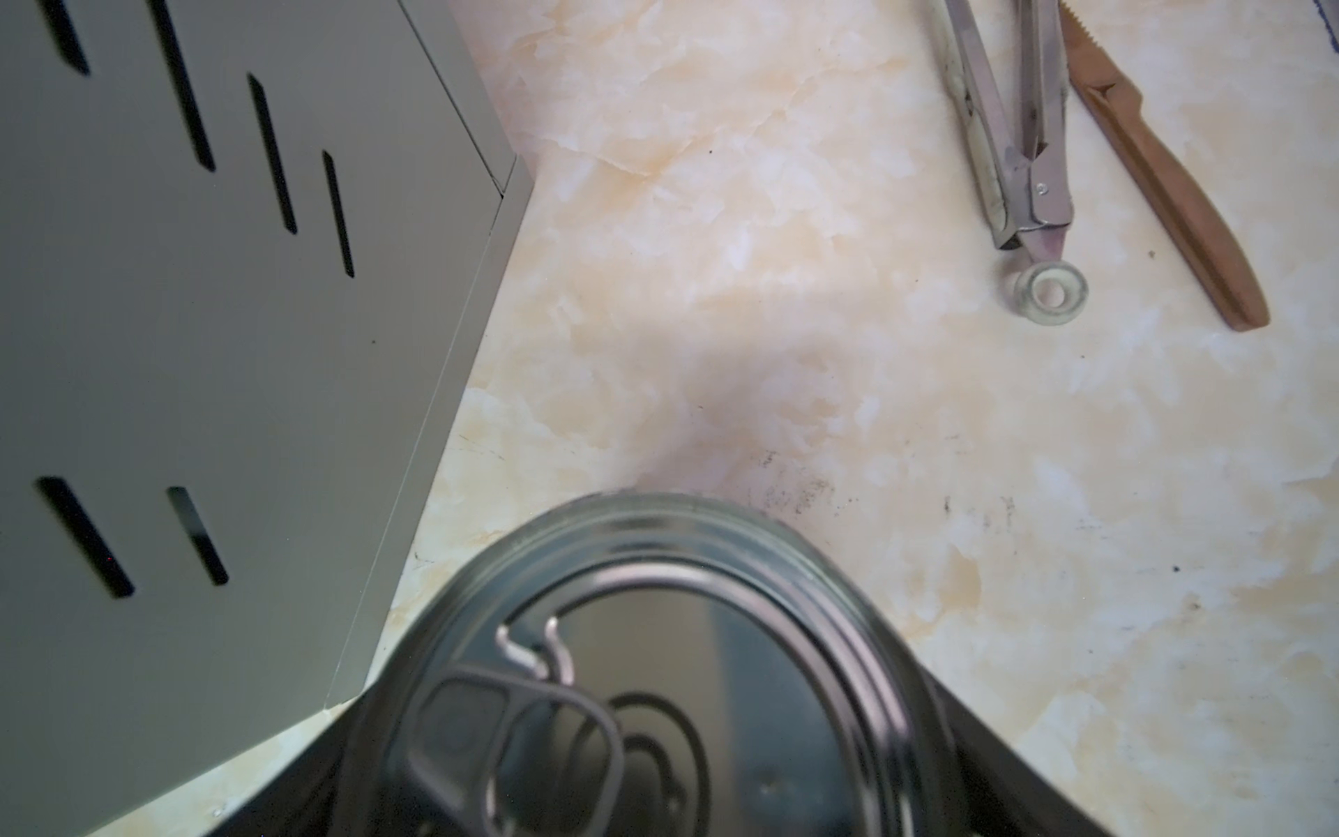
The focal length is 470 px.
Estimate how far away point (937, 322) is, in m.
0.194
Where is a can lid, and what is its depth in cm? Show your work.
Location: (839, 745)
Endpoints: (388, 662), (918, 665)
Size in the image = sqrt((918 - 388)**2 + (665 - 662)**2) = 530 px
Real size ~ 7.2 cm
Depth = focal length * real size / size in the image = 470 * 7.2 / 530 = 6.4 cm
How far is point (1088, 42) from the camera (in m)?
0.217
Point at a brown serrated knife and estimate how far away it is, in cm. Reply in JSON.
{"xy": [1183, 207], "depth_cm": 19.3}
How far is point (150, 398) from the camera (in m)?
0.088
